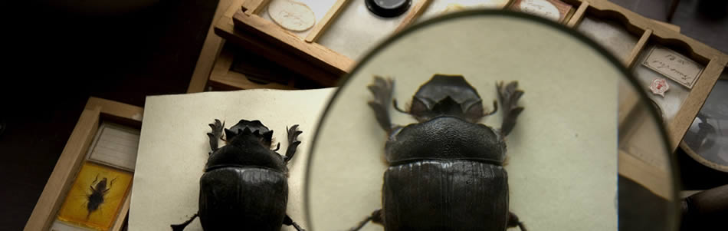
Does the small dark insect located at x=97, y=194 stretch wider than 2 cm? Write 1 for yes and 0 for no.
0
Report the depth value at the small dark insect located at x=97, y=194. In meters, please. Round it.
Roughly 0.35 m from the viewpoint.
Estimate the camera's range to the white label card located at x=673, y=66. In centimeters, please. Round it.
It's 35 cm away.
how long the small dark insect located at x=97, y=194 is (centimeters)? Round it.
Around 2 cm long.
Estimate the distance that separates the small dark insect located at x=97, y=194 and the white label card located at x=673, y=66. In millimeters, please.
My estimate is 291 mm.
